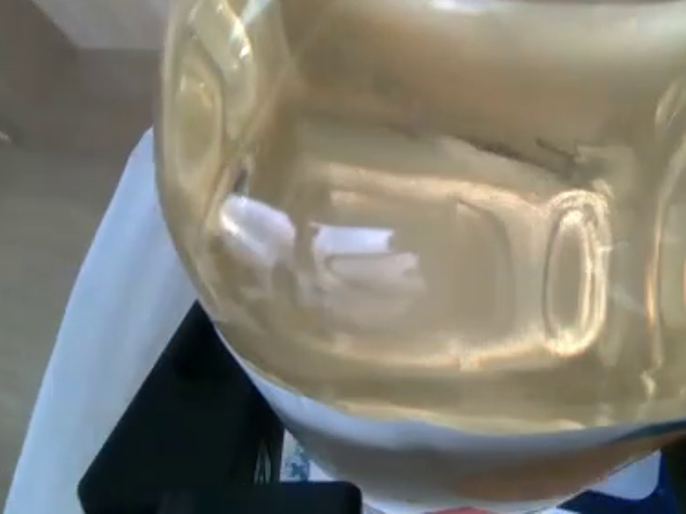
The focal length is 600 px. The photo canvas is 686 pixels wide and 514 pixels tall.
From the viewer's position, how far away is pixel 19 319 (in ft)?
1.846

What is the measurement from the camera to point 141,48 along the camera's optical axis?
70.4cm

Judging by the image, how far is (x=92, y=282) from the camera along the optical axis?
37.8 centimetres

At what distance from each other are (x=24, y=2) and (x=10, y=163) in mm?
181

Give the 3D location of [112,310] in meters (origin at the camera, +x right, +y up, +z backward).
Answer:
(-0.141, -0.032, -0.386)

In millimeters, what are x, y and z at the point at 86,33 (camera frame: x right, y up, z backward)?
(-299, 263, -718)

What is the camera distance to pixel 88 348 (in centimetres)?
37.3

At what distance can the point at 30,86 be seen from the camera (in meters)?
0.719

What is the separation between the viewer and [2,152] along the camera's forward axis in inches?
27.92

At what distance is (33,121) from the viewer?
72.0 centimetres

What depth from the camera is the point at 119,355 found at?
1.282 ft

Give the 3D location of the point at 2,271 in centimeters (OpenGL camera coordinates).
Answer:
(-32.2, -1.3, -60.3)

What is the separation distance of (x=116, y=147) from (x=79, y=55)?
0.649 ft

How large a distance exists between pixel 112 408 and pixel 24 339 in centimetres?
21.2

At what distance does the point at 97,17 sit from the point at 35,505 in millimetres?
536

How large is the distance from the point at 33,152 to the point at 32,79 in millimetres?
98

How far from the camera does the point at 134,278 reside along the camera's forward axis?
398 millimetres

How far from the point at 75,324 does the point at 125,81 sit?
0.419m
